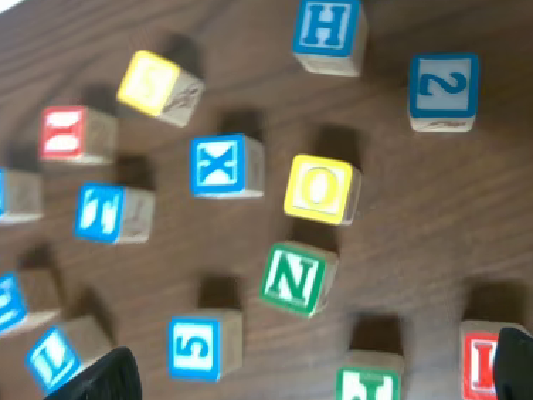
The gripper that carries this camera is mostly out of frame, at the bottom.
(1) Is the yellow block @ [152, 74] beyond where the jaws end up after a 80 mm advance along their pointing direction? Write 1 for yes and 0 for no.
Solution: 1
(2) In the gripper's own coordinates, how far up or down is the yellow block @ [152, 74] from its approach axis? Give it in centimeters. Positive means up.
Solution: 3.5
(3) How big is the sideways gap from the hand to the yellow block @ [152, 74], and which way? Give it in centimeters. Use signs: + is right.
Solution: -8.5
